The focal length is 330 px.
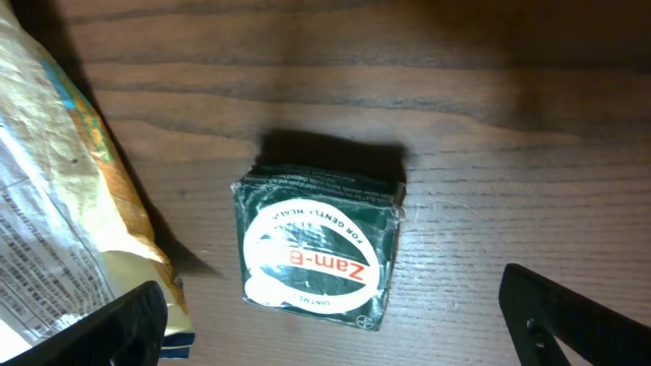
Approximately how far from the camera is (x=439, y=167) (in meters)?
0.124

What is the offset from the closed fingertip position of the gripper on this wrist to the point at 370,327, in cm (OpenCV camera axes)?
(2.0, 2.4, 3.8)

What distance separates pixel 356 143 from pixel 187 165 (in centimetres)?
8.0

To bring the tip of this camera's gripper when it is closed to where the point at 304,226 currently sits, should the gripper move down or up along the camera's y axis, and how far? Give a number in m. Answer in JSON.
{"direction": "up", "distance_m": 0.019}

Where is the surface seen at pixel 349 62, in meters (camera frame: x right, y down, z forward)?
(0.009, -0.042, 0.116)

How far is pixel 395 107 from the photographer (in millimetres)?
119

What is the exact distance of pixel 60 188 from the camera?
144 mm

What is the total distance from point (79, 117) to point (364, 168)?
4.98 inches

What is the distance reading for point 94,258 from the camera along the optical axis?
16.0 cm

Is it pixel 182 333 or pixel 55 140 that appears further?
pixel 182 333

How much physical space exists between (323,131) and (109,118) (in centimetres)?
10.3

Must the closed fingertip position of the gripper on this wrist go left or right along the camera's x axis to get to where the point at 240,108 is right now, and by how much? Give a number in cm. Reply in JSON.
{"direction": "left", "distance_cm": 3.3}

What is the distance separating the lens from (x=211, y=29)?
12.3 centimetres

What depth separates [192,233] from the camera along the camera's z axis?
0.171m

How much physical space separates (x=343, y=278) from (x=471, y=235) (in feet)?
0.181

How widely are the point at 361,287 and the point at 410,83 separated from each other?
7.6cm

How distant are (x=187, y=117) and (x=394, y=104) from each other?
3.42 inches

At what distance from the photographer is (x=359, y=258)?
4.72 inches

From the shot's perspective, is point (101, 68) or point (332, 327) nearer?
point (101, 68)

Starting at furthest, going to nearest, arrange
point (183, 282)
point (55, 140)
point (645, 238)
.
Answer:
point (183, 282) → point (55, 140) → point (645, 238)

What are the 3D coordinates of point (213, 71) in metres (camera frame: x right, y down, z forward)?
(-0.043, -0.043, 0.130)

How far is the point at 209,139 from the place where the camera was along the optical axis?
144 millimetres

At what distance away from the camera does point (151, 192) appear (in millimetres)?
166

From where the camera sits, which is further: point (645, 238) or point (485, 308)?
point (485, 308)

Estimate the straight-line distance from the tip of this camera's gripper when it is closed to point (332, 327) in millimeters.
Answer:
93

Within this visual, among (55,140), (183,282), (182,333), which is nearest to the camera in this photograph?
(55,140)

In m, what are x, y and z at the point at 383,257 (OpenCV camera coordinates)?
(0.022, 0.027, 0.117)
